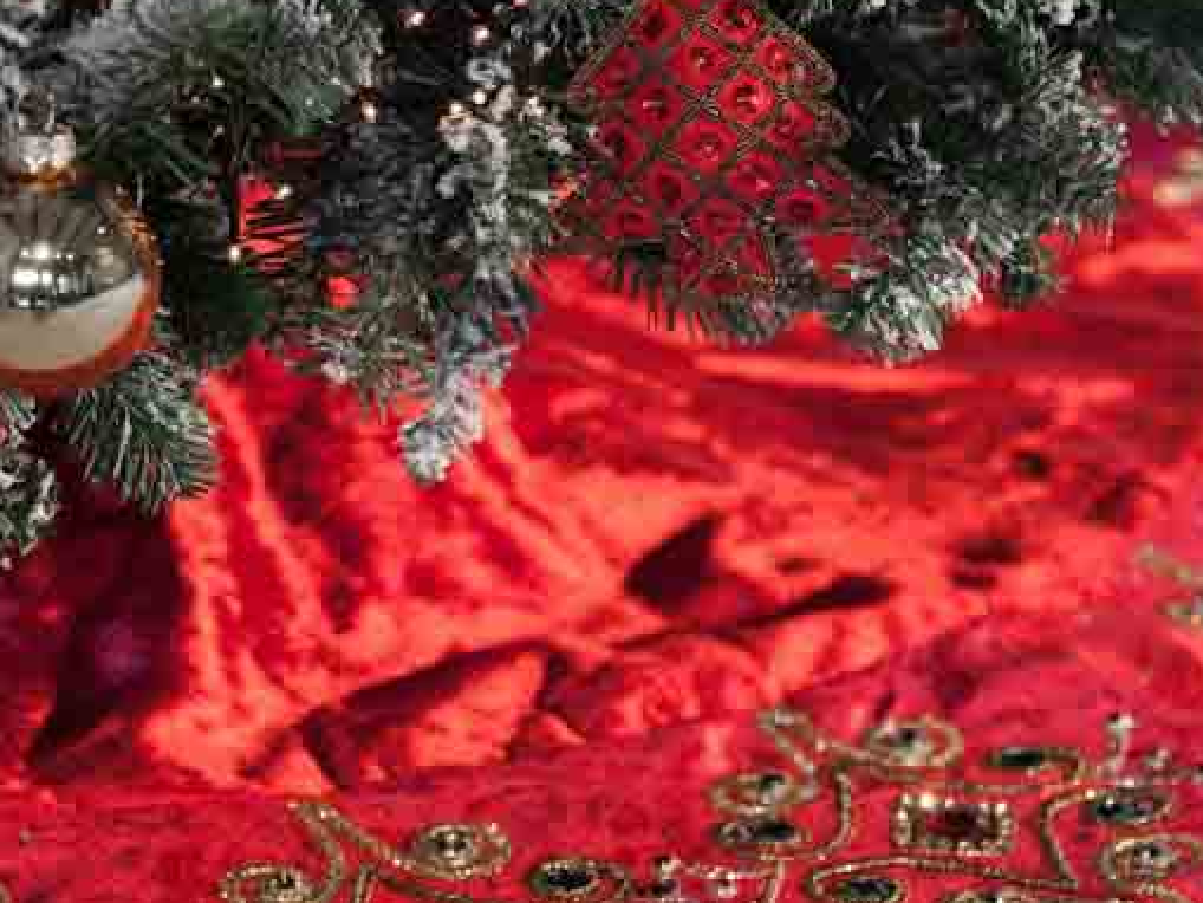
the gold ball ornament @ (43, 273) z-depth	1.44 meters.
